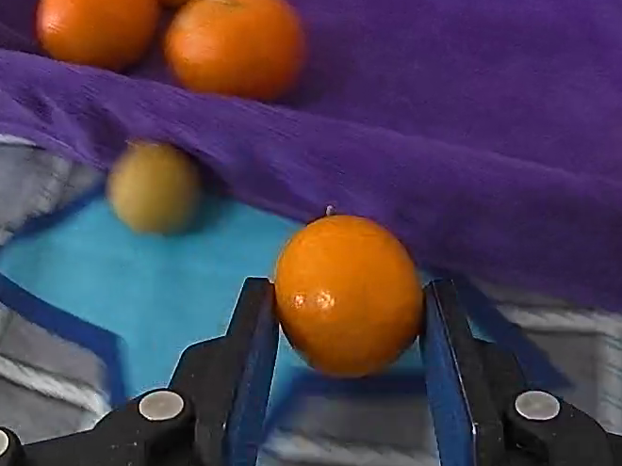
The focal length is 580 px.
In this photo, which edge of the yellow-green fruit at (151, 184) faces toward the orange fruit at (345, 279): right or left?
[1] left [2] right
2
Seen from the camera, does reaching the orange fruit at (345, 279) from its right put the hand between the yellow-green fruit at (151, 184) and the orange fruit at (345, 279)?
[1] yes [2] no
2
